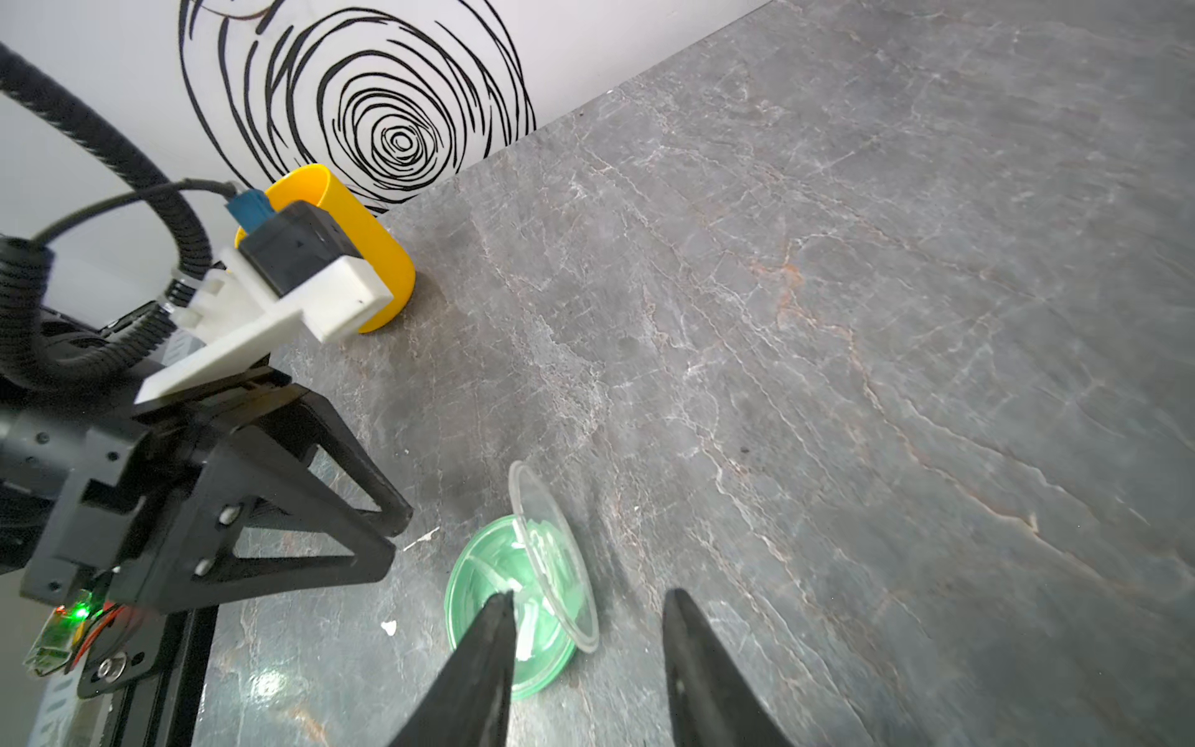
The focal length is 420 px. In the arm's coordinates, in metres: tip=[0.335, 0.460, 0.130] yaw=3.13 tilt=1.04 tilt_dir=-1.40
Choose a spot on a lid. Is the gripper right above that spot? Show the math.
Lid: pixel (541, 527)
Spot straight below the gripper: (662, 627)
Offset right in the image ≈ -0.054 m
Offset up in the image ≈ 0.040 m
Image right, in the arm's axes = (cos(yaw), sin(yaw)) = (cos(3.13), sin(3.13)) = (-1.000, 0.012)
Image up, in the arm's axes = (-sin(yaw), cos(yaw)) = (-0.012, -1.000)
Move = offset right · image right + offset up · image up = -0.054 · (-1.000, 0.012) + 0.040 · (-0.012, -1.000) = (0.054, -0.041) m
New position = tip + move = (0.335, 0.460) + (0.054, -0.041) = (0.389, 0.419) m
Length of the move = √(0.054² + (-0.041)²) = 0.068 m
Lined up (within 0.02 m)? 0.068 ≥ 0.02, so no
